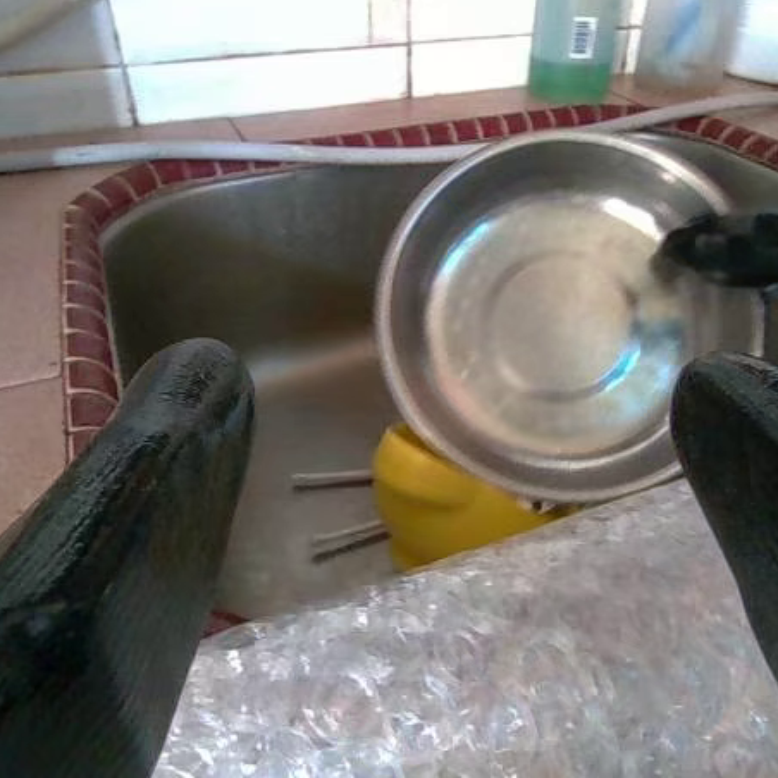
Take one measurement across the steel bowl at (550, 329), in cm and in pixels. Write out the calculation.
Physical size ≈ 15.3 cm
Edges: (460, 464), (667, 155)
Size in pixels = √((667 − 460)² + (464 − 155)²) = 372 px
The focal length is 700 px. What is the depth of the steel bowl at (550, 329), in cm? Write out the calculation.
Depth = focal length × physical size ÷ size in pixels = 700 × 15.3 ÷ 372 = 28.8 cm
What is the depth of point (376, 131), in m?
0.449
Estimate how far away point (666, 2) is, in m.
0.511
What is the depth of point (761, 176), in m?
0.449
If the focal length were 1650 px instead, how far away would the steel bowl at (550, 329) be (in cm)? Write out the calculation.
Depth = focal length × physical size ÷ size in pixels = 1650 × 15.3 ÷ 372 = 67.9 cm
